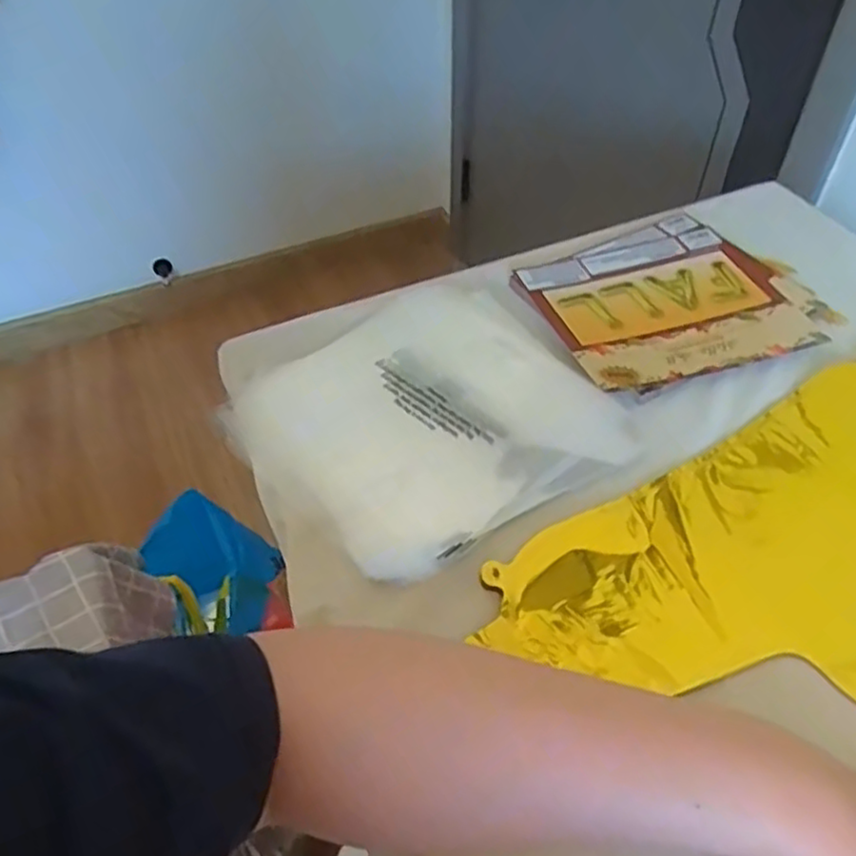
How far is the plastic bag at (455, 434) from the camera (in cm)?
49.7
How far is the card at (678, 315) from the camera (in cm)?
58.2
